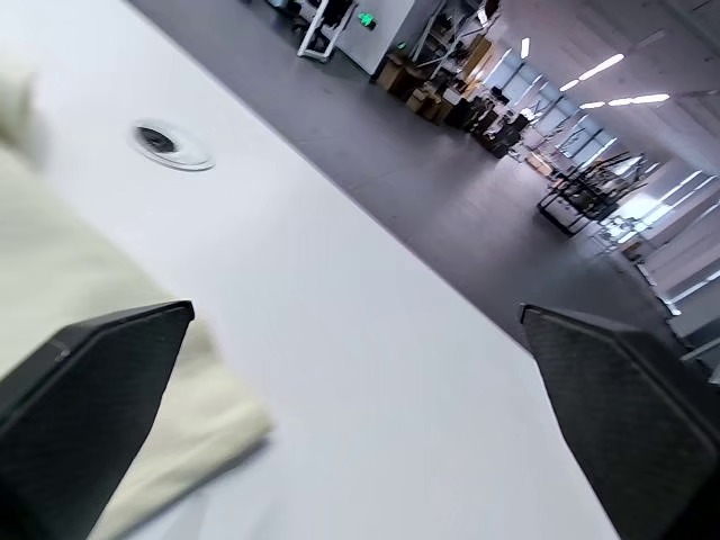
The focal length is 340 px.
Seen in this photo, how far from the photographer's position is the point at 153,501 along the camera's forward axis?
12.5 centimetres

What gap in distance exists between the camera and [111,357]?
2.66 inches

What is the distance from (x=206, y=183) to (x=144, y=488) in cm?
21.5

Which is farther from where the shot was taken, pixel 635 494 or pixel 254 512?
pixel 254 512

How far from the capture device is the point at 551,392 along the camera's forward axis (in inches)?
3.31

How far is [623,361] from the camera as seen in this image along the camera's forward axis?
6.1 cm

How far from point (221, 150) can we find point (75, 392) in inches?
11.75

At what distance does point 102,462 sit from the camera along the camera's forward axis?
0.07 meters

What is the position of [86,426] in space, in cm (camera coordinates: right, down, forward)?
(-4.8, 2.4, 6.0)

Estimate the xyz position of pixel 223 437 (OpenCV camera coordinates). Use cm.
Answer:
(-6.1, 6.6, 15.3)

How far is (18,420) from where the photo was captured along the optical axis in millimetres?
47

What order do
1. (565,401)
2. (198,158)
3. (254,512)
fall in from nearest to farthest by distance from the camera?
(565,401)
(254,512)
(198,158)

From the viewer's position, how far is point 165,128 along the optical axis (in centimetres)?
28.4

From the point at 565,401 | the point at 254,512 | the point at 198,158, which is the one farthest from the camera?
the point at 198,158

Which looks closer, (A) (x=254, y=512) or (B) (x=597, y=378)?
(B) (x=597, y=378)

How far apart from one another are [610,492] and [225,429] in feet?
0.47

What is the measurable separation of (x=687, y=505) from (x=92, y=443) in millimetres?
97

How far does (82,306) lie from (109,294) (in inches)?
0.50

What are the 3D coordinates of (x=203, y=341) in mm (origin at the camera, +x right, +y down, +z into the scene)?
(-81, 27, 177)

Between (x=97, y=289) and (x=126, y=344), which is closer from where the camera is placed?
(x=126, y=344)

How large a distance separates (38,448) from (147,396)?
0.098 ft

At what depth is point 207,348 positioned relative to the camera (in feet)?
0.58

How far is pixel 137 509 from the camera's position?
12.1 cm
